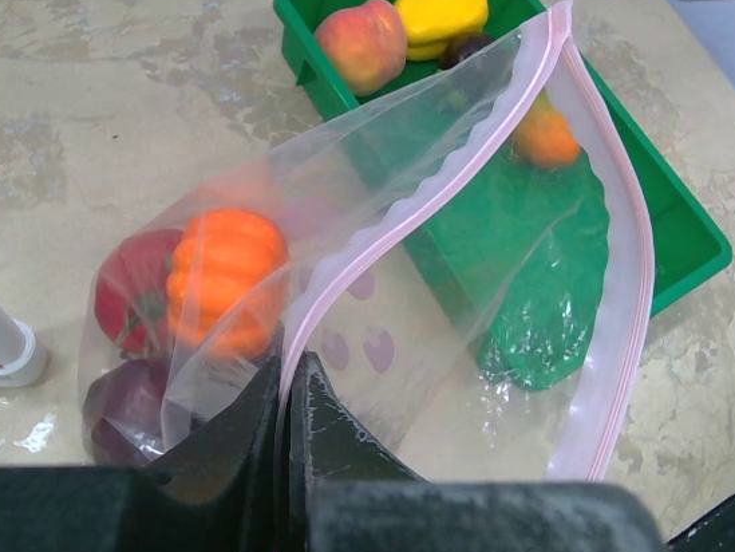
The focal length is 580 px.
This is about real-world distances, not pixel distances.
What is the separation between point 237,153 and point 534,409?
1.006ft

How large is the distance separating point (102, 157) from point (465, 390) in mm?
325

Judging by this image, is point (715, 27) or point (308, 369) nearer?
point (308, 369)

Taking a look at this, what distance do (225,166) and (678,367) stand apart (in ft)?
1.360

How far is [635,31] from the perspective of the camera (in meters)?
0.674

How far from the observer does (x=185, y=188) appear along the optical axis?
432 millimetres

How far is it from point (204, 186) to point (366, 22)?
18.3 centimetres

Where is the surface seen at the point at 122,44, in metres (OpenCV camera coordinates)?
(-0.206, -0.194, 0.463)

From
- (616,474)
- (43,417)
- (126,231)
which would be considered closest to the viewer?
(43,417)

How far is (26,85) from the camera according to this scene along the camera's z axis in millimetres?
423

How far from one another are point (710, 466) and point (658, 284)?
151mm

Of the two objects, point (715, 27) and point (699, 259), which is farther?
point (715, 27)

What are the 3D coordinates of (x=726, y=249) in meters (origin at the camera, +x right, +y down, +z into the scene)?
(0.291, -0.022, 0.487)

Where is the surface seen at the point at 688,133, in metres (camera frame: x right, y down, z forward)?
(0.340, -0.152, 0.632)

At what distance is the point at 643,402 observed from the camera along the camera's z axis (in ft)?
1.586

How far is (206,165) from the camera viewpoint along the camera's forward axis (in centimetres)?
44.5

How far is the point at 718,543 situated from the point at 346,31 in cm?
48.3

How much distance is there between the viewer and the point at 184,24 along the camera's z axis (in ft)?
1.604

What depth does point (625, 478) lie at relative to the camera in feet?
1.485

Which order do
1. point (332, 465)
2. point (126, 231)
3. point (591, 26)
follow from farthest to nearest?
1. point (591, 26)
2. point (126, 231)
3. point (332, 465)

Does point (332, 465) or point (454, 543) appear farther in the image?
point (332, 465)

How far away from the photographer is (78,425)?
348 millimetres

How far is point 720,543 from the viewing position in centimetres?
45.3
